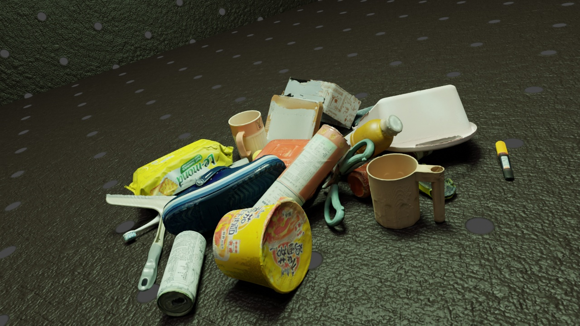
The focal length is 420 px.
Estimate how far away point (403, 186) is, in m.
0.66
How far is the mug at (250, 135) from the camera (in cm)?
103.3
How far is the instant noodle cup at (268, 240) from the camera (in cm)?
65.4
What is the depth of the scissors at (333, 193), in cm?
76.3
